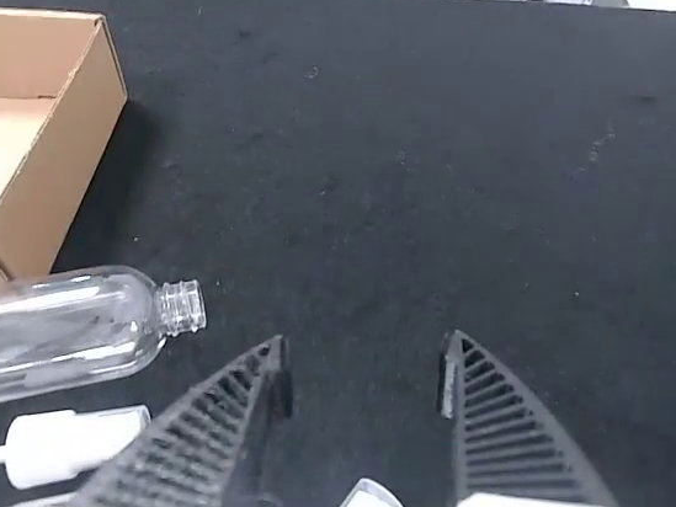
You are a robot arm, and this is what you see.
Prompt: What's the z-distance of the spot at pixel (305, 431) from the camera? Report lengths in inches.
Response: 8 inches

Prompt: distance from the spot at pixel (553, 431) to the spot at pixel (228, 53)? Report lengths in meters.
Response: 0.30 meters

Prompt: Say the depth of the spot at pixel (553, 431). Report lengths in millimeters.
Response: 99 millimeters

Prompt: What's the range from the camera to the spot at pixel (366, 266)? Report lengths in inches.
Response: 10 inches

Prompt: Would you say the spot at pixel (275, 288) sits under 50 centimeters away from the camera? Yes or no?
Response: yes

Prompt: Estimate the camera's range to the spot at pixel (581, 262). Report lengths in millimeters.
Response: 244 millimeters

